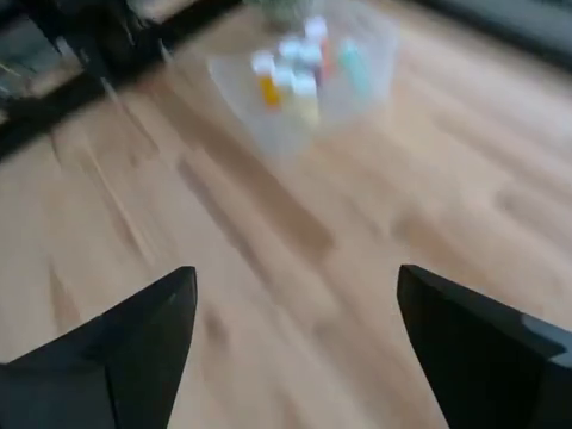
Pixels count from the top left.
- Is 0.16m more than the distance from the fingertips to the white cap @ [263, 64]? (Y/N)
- N
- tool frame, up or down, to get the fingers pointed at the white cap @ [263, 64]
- up
